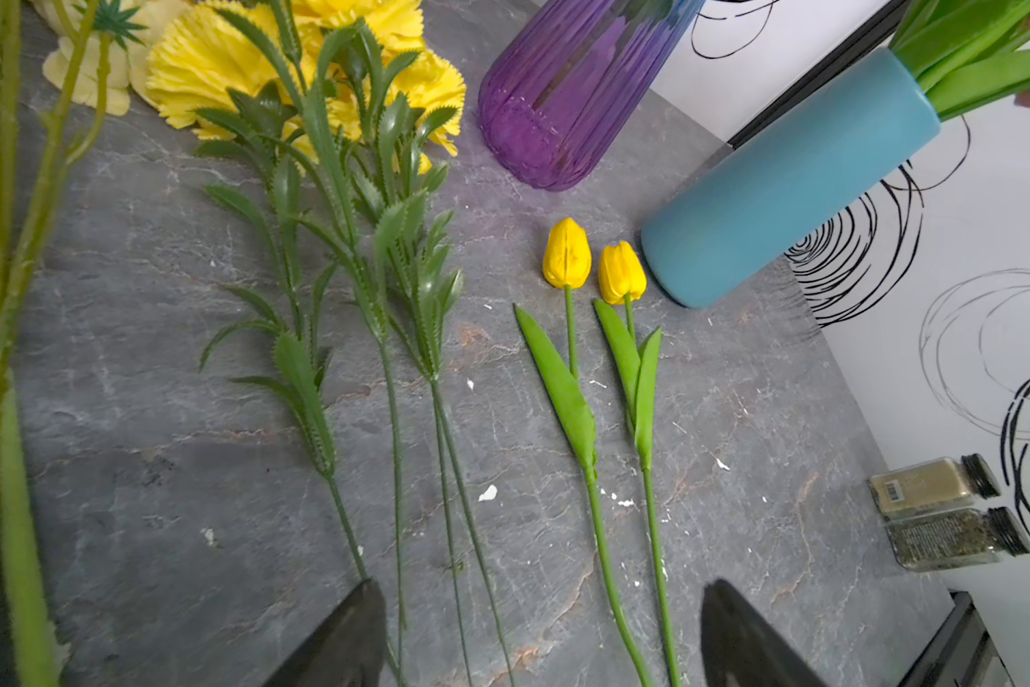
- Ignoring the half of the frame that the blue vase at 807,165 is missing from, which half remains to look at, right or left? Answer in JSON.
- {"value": "right"}
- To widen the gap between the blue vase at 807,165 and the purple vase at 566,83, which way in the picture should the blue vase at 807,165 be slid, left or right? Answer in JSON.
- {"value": "right"}
